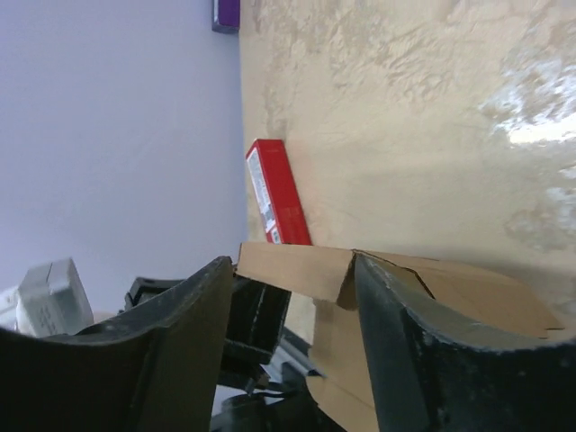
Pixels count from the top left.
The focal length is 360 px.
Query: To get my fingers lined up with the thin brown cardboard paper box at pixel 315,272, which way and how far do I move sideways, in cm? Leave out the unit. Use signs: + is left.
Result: -1.1
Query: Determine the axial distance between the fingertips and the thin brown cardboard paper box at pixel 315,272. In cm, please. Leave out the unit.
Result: 1.1
